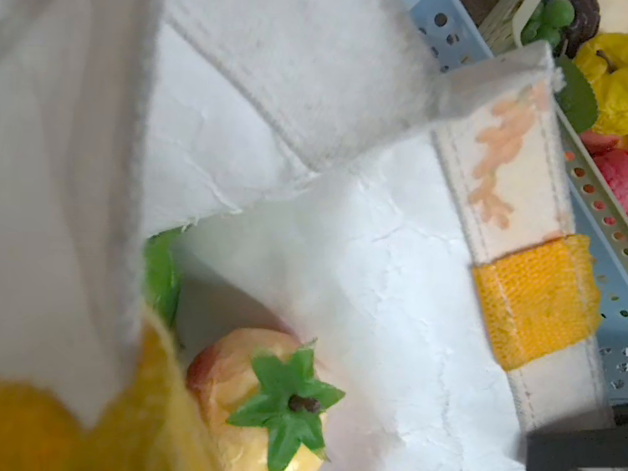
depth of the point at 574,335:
20.9 cm
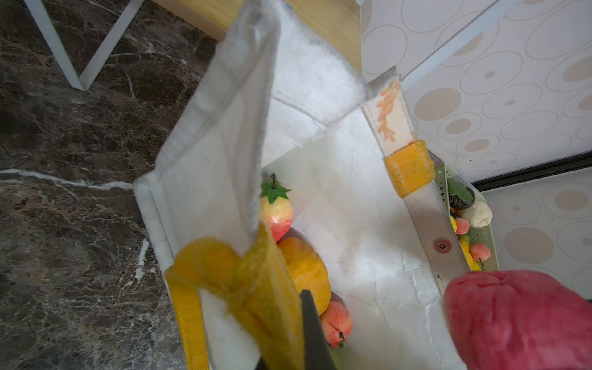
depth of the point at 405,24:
42.0 cm
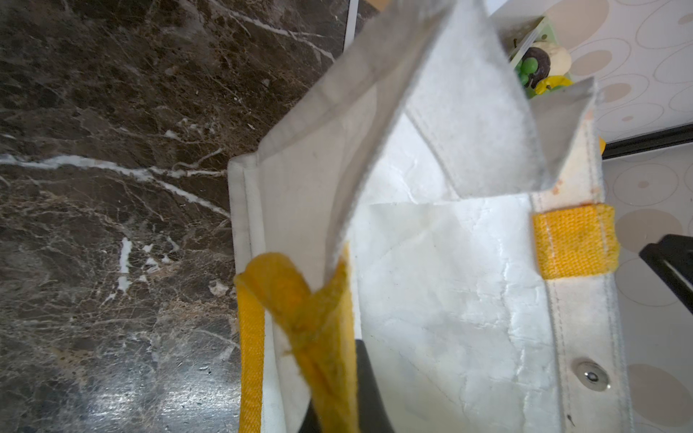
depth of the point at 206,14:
23.7 cm
